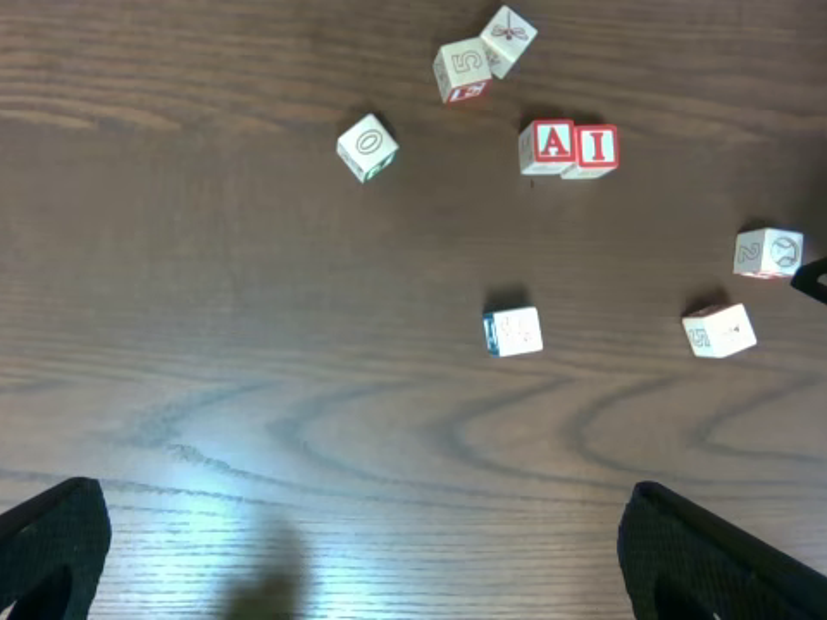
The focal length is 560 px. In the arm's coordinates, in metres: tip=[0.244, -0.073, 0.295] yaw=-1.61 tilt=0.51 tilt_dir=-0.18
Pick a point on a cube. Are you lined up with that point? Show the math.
Cube: at (367, 147)
Spot straight below the gripper: (323, 379)
Error right in the image: about 0.027 m
Error up in the image: about 0.158 m
Image right, in the arm's axes = (cos(yaw), sin(yaw)) = (cos(-1.61), sin(-1.61)) = (-0.039, -0.999)
Image up, in the arm's axes = (-sin(yaw), cos(yaw)) = (0.999, -0.039)
Move = error right * image right + error up * image up = 0.027 * (-0.039, -0.999) + 0.158 * (0.999, -0.039) = (0.157, -0.033) m
Goal = tip + move = (0.244, -0.073) + (0.157, -0.033) = (0.401, -0.106) m
Distance to move = sqrt(0.157^2 + (-0.033)^2) = 0.160 m
Lined up (within 0.02 m)? 0.160 >= 0.02, so no
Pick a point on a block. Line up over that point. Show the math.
Block: at (721, 328)
Spot straight below the gripper: (323, 379)
Error right in the image: about 0.277 m
Error up in the image: about 0.039 m
Image right, in the arm's axes = (cos(yaw), sin(yaw)) = (cos(-1.61), sin(-1.61)) = (-0.039, -0.999)
Image up, in the arm's axes = (-sin(yaw), cos(yaw)) = (0.999, -0.039)
Move = error right * image right + error up * image up = 0.277 * (-0.039, -0.999) + 0.039 * (0.999, -0.039) = (0.028, -0.278) m
Goal = tip + move = (0.244, -0.073) + (0.028, -0.278) = (0.272, -0.351) m
Distance to move = sqrt(0.028^2 + (-0.278)^2) = 0.279 m
Already lined up (within 0.02 m)? 0.279 >= 0.02, so no
